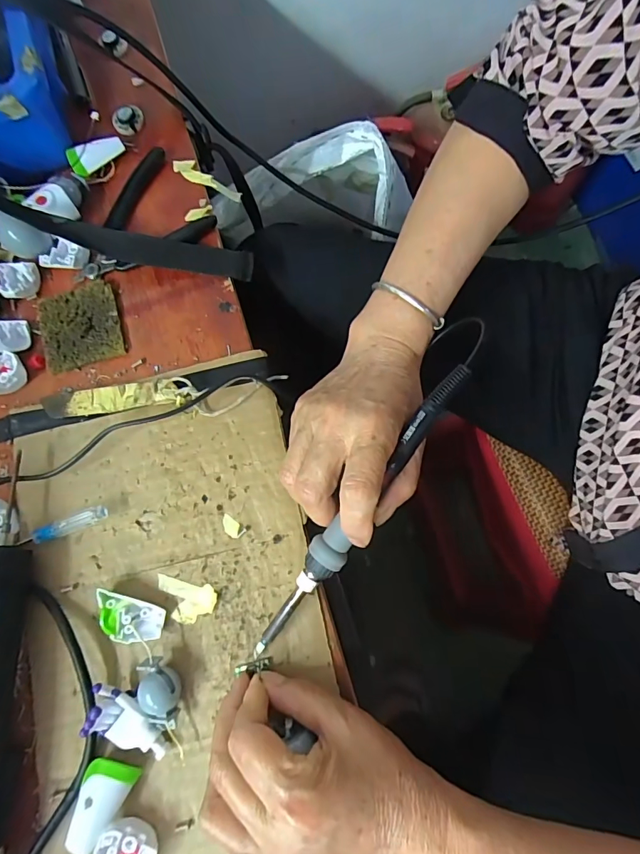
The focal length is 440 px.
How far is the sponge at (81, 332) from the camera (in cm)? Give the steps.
Opposite edges: (77, 285), (96, 362)
Physical size: about 6.0 cm
Size in the image = sqrt((96 - 77)^2 + (362 - 285)^2) = 79 px
Depth = focal length * physical size / size in the image = 440 * 6.0 / 79 = 33.4 cm
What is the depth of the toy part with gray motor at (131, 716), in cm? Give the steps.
Opposite edges: (90, 710), (179, 710)
Physical size: about 5.3 cm
Size in the image = 179 - 90 = 89 px
Depth = focal length * physical size / size in the image = 440 * 5.3 / 89 = 26.2 cm
